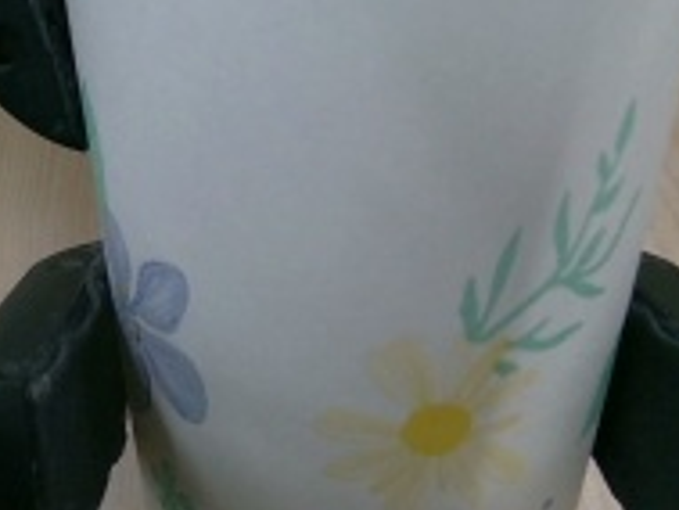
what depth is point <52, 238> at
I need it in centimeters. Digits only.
21.7

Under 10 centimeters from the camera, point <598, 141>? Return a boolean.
True

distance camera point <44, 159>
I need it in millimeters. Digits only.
233

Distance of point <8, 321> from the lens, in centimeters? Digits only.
7.5

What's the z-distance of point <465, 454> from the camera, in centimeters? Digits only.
7.3

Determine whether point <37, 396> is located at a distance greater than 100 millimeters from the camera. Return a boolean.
False

